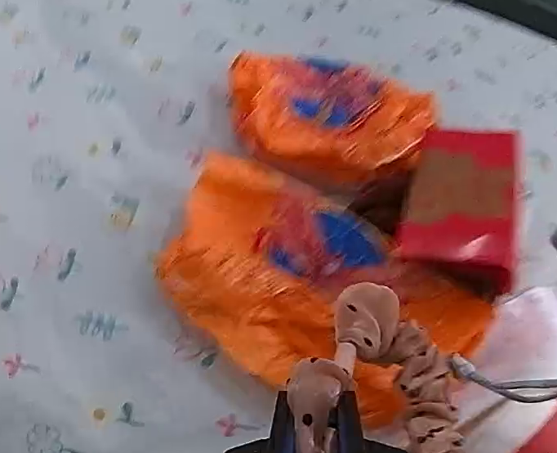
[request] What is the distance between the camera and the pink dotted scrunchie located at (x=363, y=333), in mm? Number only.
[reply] 139
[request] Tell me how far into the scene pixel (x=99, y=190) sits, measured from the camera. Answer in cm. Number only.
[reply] 24.2
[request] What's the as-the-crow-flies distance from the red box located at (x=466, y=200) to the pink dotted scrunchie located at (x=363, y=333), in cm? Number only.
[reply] 11.3
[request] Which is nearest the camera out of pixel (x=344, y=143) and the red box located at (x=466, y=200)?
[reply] red box located at (x=466, y=200)
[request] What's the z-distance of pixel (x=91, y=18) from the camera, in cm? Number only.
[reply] 30.7
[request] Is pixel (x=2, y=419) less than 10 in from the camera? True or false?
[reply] true
